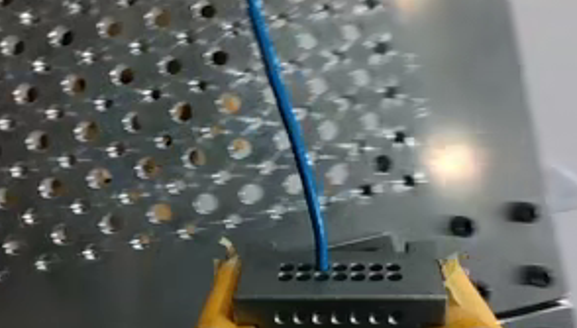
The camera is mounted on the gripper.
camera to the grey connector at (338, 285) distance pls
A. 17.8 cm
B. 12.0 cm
B.
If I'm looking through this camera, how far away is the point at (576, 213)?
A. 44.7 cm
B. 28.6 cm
B.
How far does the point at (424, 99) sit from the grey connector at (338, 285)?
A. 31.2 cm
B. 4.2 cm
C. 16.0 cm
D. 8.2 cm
C.
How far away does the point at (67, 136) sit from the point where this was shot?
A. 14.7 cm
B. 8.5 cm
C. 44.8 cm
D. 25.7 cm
D.
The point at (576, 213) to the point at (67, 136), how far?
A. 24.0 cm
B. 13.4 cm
A.
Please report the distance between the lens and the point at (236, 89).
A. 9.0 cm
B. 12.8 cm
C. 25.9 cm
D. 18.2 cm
C.
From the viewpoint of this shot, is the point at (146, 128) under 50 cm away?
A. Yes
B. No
A.
